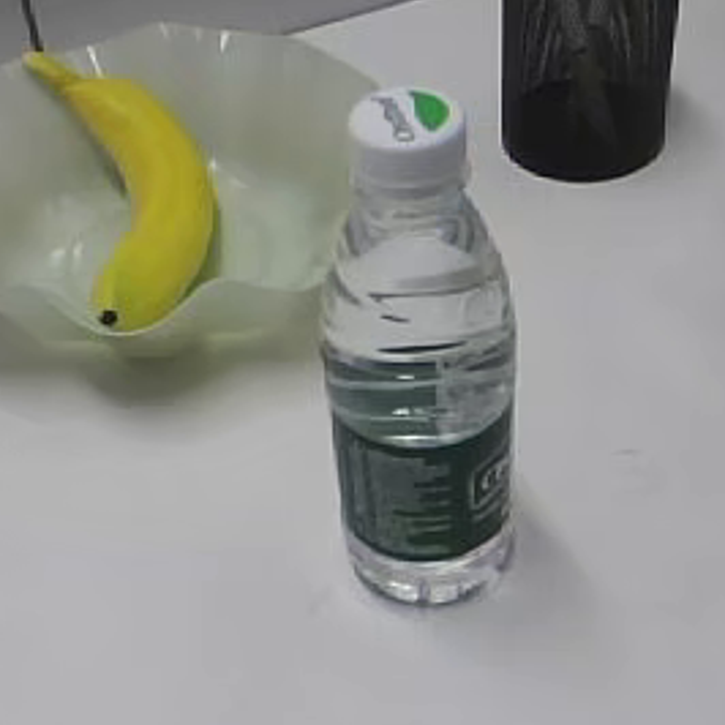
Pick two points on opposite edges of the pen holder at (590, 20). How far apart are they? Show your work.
Real size ≈ 7.4 cm
Edge pixels: (504, 25), (672, 46)
Apparent size = √((672 − 504)² + (46 − 25)²) = 169 px
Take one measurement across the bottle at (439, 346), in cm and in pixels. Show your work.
Real size ≈ 5.5 cm
Edge pixels: (322, 346), (513, 346)
Apparent size = 513 − 322 = 191 px
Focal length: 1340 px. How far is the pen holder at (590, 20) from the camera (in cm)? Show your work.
Depth = focal length × real size / apparent size = 1340 × 7.4 / 169 = 58.7 cm
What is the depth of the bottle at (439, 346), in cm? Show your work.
Depth = focal length × real size / apparent size = 1340 × 5.5 / 191 = 38.6 cm
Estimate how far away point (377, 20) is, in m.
0.738
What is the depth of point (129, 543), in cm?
47.9
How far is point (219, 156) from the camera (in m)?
0.634
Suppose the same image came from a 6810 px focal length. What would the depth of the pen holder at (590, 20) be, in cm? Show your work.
Depth = focal length × real size / apparent size = 6810 × 7.4 / 169 = 298.2 cm
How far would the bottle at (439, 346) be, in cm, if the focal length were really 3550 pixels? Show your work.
Depth = focal length × real size / apparent size = 3550 × 5.5 / 191 = 102.2 cm
